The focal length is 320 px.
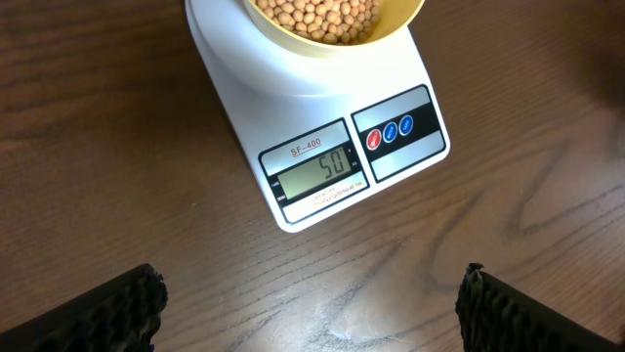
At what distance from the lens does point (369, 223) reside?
252 millimetres

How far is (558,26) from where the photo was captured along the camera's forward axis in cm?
30.3

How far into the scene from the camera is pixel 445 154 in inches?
10.08

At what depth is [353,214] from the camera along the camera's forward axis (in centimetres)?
24.9

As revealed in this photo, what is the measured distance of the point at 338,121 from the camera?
0.227 meters

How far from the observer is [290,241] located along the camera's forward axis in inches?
9.37

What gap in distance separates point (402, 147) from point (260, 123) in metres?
0.109

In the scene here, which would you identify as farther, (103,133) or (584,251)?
(584,251)

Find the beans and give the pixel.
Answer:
(312, 15)

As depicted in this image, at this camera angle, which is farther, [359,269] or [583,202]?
[583,202]

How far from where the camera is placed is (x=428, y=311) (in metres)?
0.260

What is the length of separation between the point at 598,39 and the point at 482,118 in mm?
161

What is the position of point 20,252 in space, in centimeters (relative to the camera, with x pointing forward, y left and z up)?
(20.0, 18.9, -4.9)

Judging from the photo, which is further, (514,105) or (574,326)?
(514,105)

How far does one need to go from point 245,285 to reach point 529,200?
0.848 feet

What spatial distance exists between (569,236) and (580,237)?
1.3 centimetres

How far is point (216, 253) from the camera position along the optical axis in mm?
226

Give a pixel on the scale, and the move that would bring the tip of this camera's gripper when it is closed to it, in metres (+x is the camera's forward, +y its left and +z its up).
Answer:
(312, 127), offset (0.127, 0.001, 0.068)

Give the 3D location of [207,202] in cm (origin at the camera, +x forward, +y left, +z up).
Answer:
(22.6, 7.7, -1.9)
